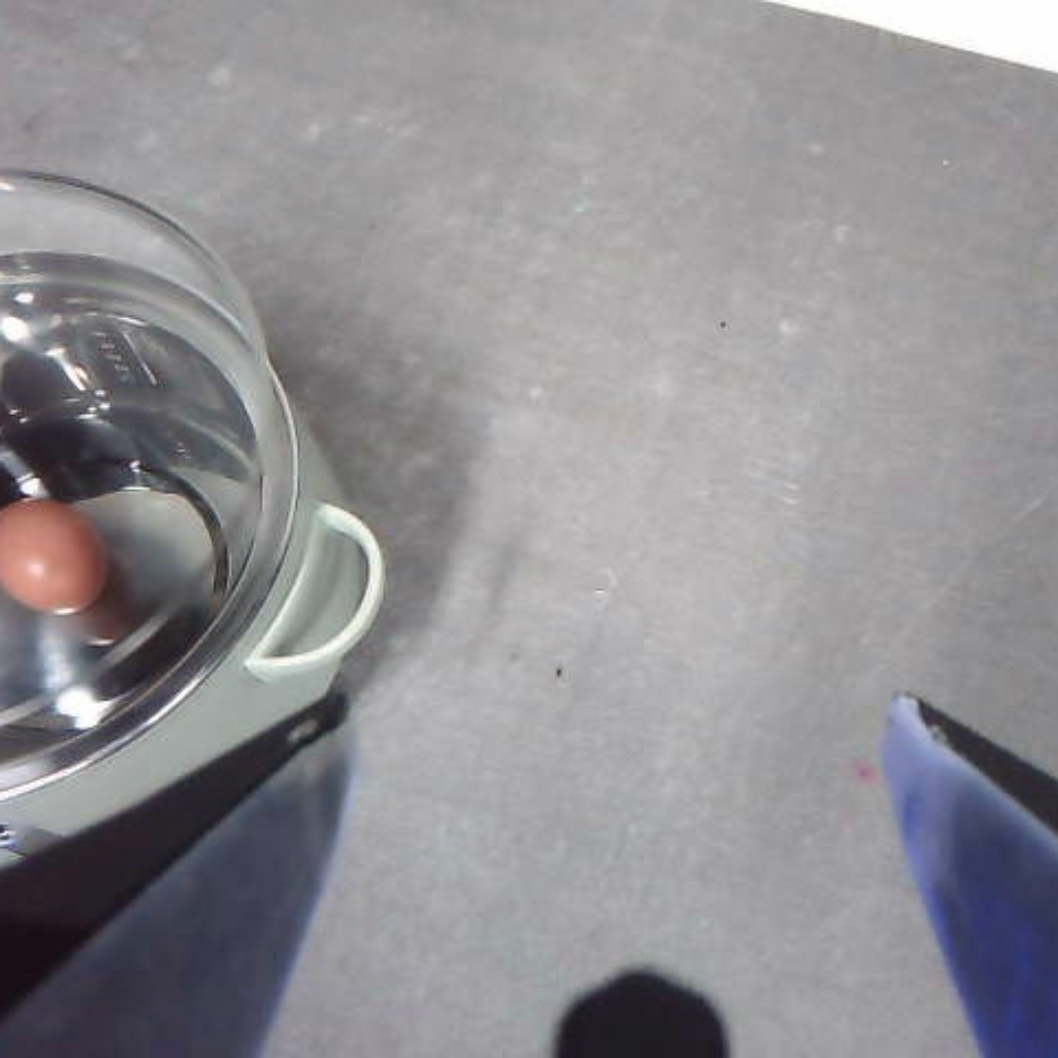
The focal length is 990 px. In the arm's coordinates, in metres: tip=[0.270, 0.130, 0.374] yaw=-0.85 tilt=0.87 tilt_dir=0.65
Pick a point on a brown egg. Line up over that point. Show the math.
Brown egg: pixel (47, 554)
Going straight down, the gripper lands at: (549, 962)
Gap right in the image: about -0.217 m
Gap up in the image: about 0.145 m
Image right, in the arm's axes = (cos(yaw), sin(yaw)) = (cos(-0.85), sin(-0.85)) = (0.660, -0.751)
Image up, in the arm's axes = (-sin(yaw), cos(yaw)) = (0.751, 0.660)
Move = gap right * image right + gap up * image up = -0.217 * (0.660, -0.751) + 0.145 * (0.751, 0.660) = (-0.034, 0.259) m
Target = tip + move = (0.270, 0.130) + (-0.034, 0.259) = (0.236, 0.389) m
Length of the move = sqrt((-0.034)^2 + 0.259^2) = 0.261 m
Lined up before the move (within 0.02 m)? 0.261 >= 0.02, so no
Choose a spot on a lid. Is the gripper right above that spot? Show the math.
Lid: pixel (102, 441)
Going straight down, the gripper lands at: (549, 962)
Gap right in the image: about -0.229 m
Gap up in the image: about 0.226 m
Image right, in the arm's axes = (cos(yaw), sin(yaw)) = (cos(-0.85), sin(-0.85)) = (0.660, -0.751)
Image up, in the arm's axes = (-sin(yaw), cos(yaw)) = (0.751, 0.660)
Move = gap right * image right + gap up * image up = -0.229 * (0.660, -0.751) + 0.226 * (0.751, 0.660) = (0.019, 0.321) m
Target = tip + move = (0.270, 0.130) + (0.019, 0.321) = (0.289, 0.451) m
Length of the move = sqrt(0.019^2 + 0.321^2) = 0.322 m
Lined up (within 0.02 m)? 0.322 >= 0.02, so no
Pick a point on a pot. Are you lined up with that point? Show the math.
Pot: pixel (278, 640)
Going straight down, the gripper lands at: (549, 962)
Gap right in the image: about -0.111 m
Gap up in the image: about 0.101 m
Image right, in the arm's axes = (cos(yaw), sin(yaw)) = (cos(-0.85), sin(-0.85)) = (0.660, -0.751)
Image up, in the arm's axes = (-sin(yaw), cos(yaw)) = (0.751, 0.660)
Move = gap right * image right + gap up * image up = -0.111 * (0.660, -0.751) + 0.101 * (0.751, 0.660) = (0.003, 0.150) m
Target = tip + move = (0.270, 0.130) + (0.003, 0.150) = (0.273, 0.280) m
Length of the move = sqrt(0.003^2 + 0.150^2) = 0.150 m
Lined up (within 0.02 m)? 0.150 >= 0.02, so no
